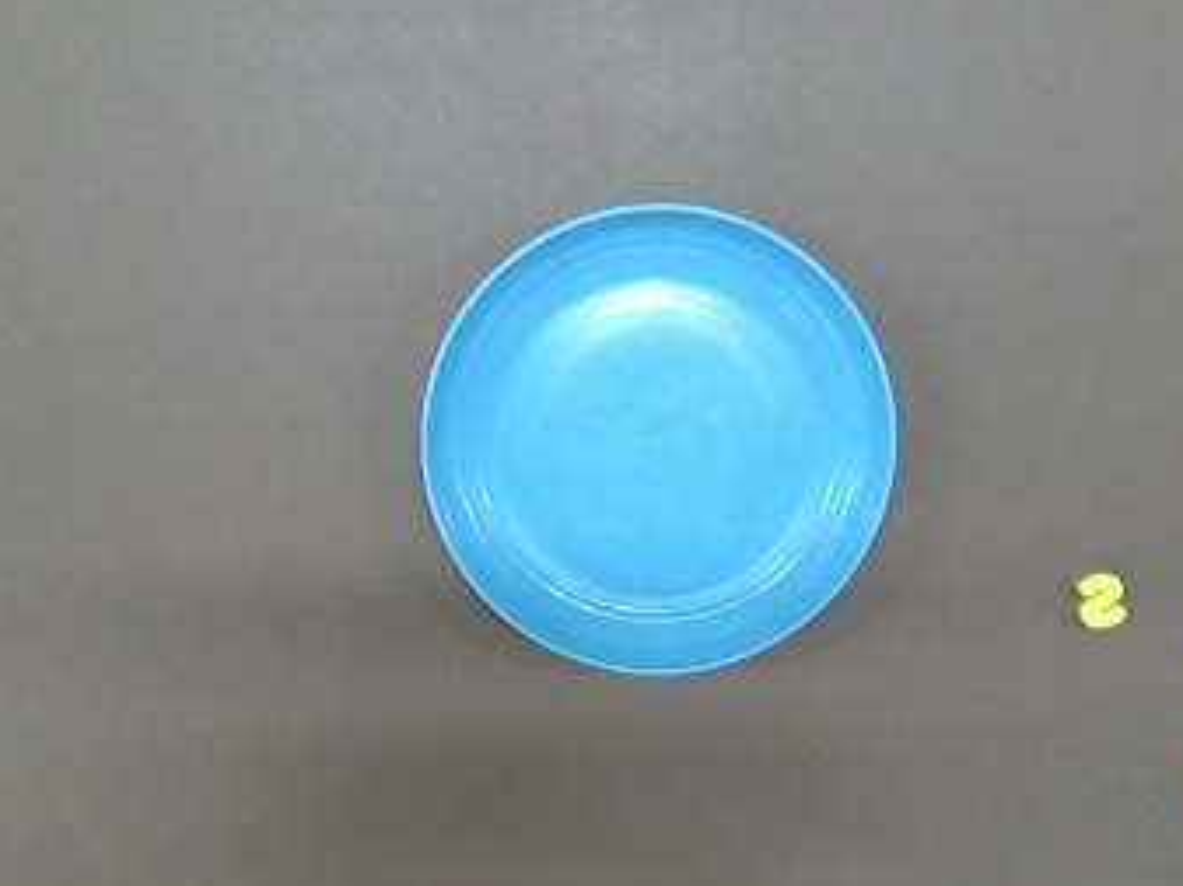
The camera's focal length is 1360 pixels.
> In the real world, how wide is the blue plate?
About 19.8 cm.
